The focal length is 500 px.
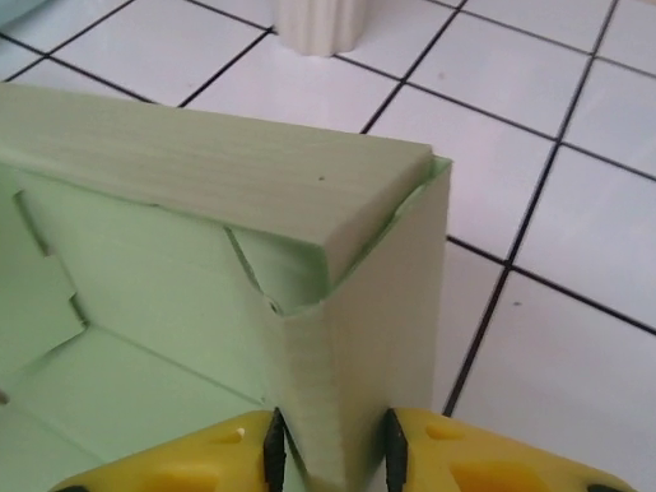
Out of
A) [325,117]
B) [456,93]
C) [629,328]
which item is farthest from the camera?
[456,93]

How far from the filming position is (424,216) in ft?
0.295

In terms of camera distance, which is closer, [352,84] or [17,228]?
[17,228]

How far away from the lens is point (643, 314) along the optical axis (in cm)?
22.9

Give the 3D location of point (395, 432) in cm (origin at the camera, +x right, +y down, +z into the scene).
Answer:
(1.1, 3.0, 8.0)

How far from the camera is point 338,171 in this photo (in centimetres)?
8.3

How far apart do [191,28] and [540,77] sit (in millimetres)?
233

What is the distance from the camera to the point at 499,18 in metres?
0.365

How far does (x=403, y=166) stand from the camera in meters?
0.084

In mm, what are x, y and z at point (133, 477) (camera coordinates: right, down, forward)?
(-26, 31, 66)

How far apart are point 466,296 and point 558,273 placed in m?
0.049

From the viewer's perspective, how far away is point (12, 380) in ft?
0.650

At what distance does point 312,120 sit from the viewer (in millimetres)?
290

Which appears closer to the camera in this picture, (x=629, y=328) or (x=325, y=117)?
(x=629, y=328)

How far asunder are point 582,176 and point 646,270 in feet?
0.205

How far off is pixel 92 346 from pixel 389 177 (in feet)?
0.548

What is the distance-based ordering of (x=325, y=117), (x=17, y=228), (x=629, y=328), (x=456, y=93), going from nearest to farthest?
1. (x=17, y=228)
2. (x=629, y=328)
3. (x=325, y=117)
4. (x=456, y=93)

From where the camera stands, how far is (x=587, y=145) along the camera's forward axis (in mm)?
292

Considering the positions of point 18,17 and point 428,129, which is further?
point 18,17

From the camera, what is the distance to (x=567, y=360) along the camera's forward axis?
0.698 feet

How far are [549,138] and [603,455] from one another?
17.8 cm

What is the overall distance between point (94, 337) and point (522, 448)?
0.585ft

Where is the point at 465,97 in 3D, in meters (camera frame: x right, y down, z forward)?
(0.085, -0.091, 0.310)
